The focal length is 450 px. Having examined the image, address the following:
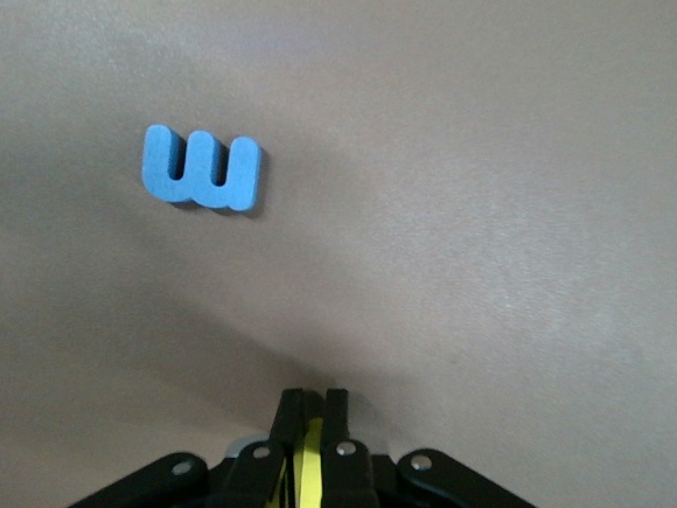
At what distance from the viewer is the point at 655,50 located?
0.510ft

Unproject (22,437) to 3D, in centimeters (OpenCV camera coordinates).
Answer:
(-11.3, 6.5, 16.2)

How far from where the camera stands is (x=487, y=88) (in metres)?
0.15

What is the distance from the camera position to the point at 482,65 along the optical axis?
0.15 meters

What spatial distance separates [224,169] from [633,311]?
0.514ft

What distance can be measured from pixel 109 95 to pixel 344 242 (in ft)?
0.31

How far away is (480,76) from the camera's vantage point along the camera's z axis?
155mm

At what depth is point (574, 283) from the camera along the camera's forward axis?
0.16 m

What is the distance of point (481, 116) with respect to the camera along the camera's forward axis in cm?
15.6

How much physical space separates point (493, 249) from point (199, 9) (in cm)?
13.0

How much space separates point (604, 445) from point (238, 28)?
0.659 ft

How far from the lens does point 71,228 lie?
156 millimetres

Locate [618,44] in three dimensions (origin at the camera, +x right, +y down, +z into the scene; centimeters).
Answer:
(9.8, -7.4, 15.5)

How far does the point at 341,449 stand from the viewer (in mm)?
118

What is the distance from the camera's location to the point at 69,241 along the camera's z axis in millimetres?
156

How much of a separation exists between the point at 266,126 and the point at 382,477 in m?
0.11

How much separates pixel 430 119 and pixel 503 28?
4.0 centimetres

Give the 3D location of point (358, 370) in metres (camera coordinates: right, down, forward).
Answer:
(0.007, 0.042, 0.163)
